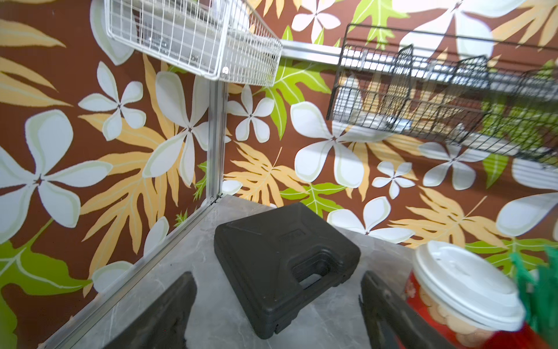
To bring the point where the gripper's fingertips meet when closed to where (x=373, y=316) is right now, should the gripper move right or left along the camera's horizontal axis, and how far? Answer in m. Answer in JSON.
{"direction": "right", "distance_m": 0.042}

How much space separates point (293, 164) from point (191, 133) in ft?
0.896

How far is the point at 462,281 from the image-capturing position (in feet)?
0.589

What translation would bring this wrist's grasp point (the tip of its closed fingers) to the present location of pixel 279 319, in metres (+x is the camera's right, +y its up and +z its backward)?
(0.003, -0.138, -0.173)

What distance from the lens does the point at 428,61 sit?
1.270ft

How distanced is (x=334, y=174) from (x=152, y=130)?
16.97 inches

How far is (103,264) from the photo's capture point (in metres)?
0.325

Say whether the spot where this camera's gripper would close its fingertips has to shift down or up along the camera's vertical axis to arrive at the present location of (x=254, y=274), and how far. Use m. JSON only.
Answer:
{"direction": "down", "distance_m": 0.091}

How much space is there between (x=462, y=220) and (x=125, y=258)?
0.764 meters

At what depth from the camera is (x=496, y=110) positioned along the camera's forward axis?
0.401 metres

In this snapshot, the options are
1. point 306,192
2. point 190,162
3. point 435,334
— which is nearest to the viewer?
point 435,334

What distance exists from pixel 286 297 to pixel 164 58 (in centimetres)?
31.9

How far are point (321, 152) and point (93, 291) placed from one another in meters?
0.520

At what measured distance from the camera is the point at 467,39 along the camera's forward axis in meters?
0.378

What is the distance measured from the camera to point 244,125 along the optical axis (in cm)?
54.9

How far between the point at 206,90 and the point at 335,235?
44.2 centimetres

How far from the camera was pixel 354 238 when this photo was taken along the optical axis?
51.5 centimetres

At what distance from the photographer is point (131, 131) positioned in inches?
12.49

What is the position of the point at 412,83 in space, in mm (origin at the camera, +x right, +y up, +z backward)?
(281, 174, -408)

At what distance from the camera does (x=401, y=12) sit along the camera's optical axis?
38.9cm

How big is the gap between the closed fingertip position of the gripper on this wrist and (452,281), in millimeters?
191

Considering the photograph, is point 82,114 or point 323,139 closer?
point 82,114

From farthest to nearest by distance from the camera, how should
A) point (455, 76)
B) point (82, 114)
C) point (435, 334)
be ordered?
point (455, 76) > point (82, 114) > point (435, 334)

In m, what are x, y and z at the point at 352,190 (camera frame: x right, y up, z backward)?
(0.205, -0.046, -0.538)

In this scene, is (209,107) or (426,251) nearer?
(426,251)

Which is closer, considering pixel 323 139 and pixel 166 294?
pixel 166 294

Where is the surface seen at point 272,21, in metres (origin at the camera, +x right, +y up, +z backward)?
(-0.011, 0.323, -0.448)
